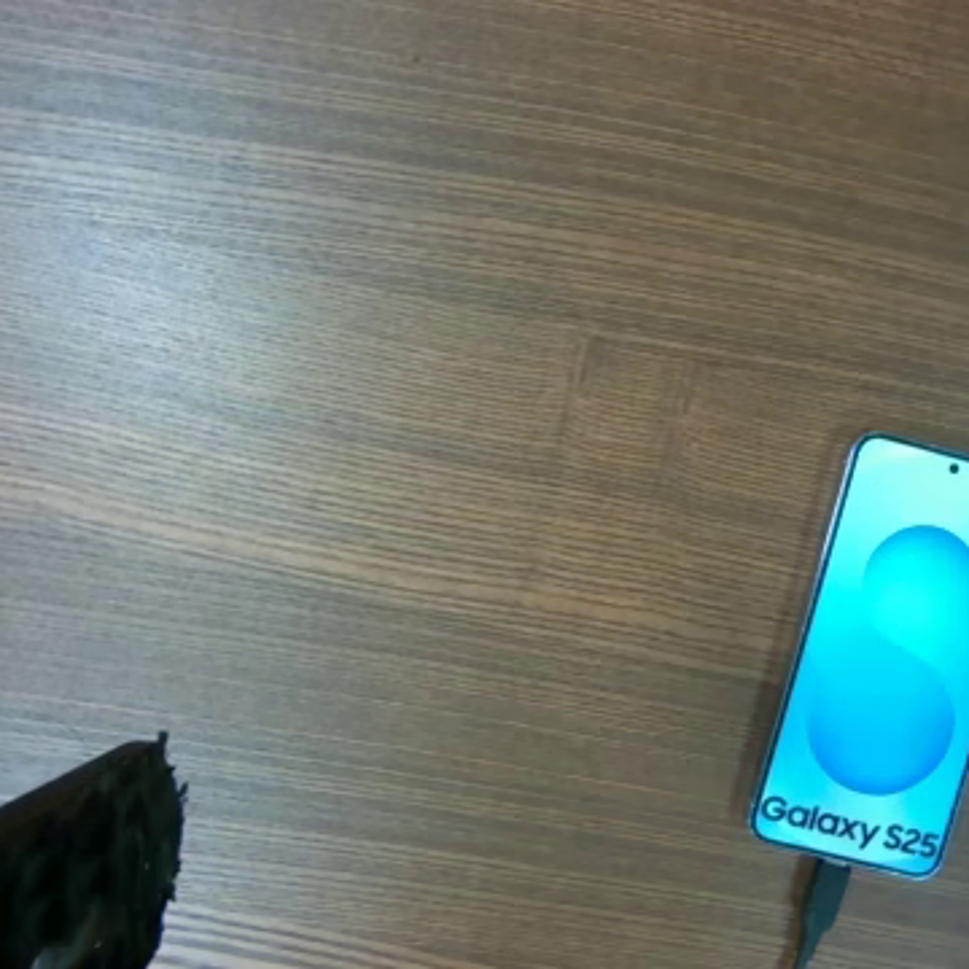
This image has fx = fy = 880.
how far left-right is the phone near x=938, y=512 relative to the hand It comes to 11.5 cm right.
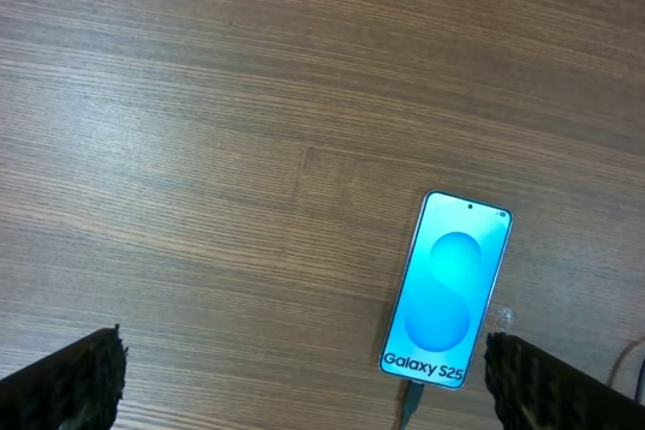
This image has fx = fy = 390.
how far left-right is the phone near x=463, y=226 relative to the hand It comes to 11.5 cm right.
